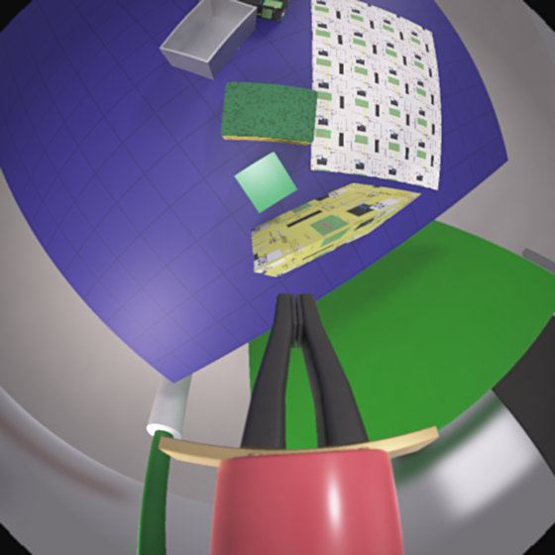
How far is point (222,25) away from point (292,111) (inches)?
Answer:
6.5 inches
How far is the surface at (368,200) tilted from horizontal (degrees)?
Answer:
90°
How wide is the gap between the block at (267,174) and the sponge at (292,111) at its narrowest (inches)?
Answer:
0.7 inches
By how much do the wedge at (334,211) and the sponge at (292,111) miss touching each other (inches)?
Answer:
2.6 inches
